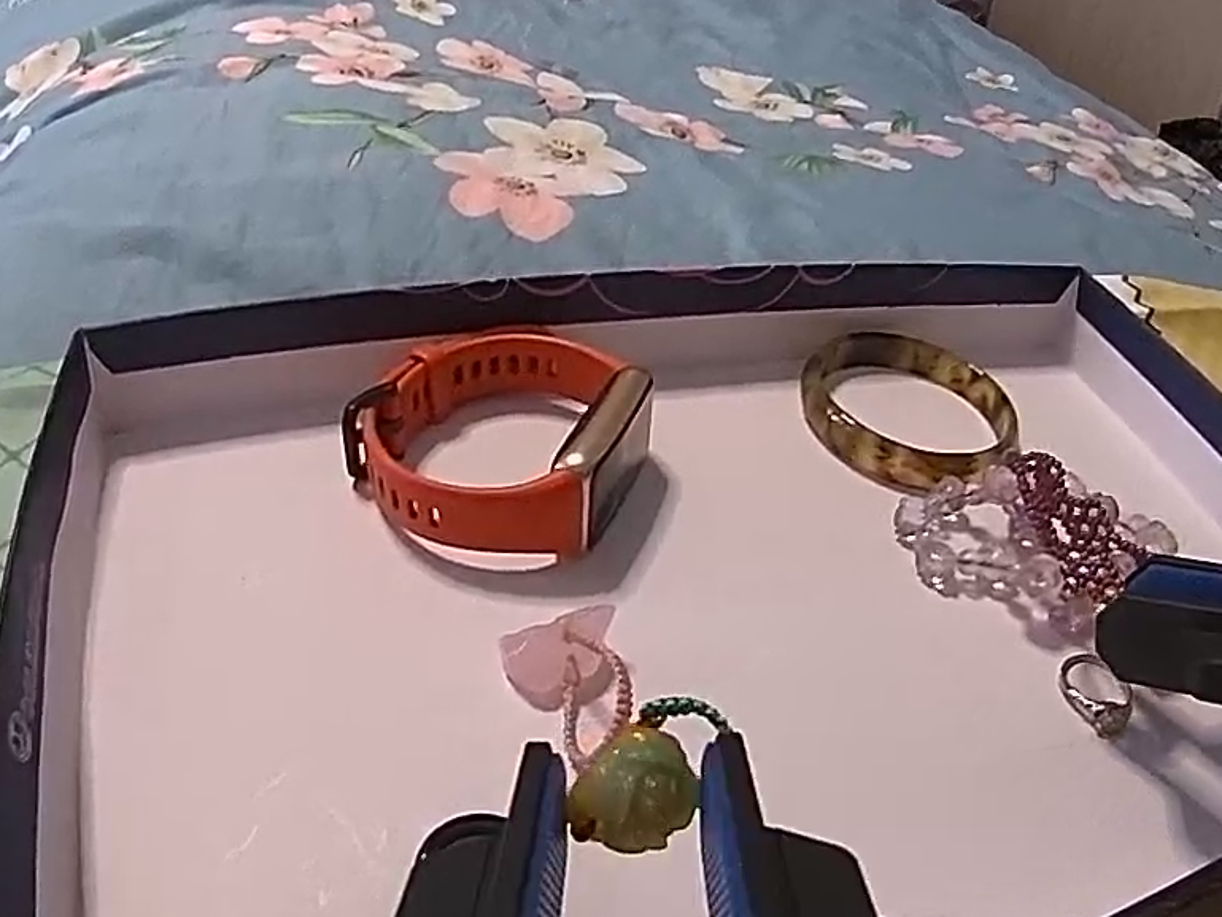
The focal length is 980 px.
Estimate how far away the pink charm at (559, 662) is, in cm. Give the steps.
Physical size: about 1.9 cm
Endpoints: (509, 679), (605, 647)
Apparent size = sqrt((605 - 509)^2 + (679 - 647)^2) = 101 px
Depth = focal length * physical size / apparent size = 980 * 1.9 / 101 = 18.4 cm
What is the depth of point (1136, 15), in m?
1.82
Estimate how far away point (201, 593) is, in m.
0.19
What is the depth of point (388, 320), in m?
0.23
